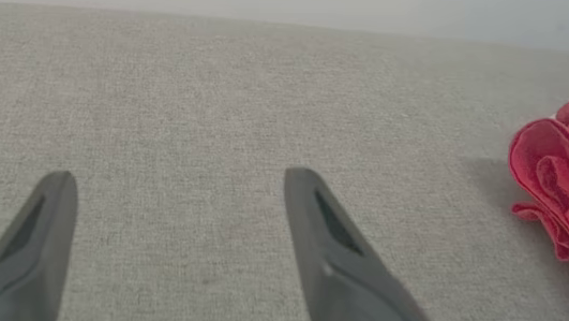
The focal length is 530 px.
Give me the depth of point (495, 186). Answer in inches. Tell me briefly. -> Somewhere near 12.7 inches.
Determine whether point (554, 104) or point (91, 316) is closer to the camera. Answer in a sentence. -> That's point (91, 316).
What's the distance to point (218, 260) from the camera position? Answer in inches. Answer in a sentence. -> It's roughly 9.8 inches from the lens.
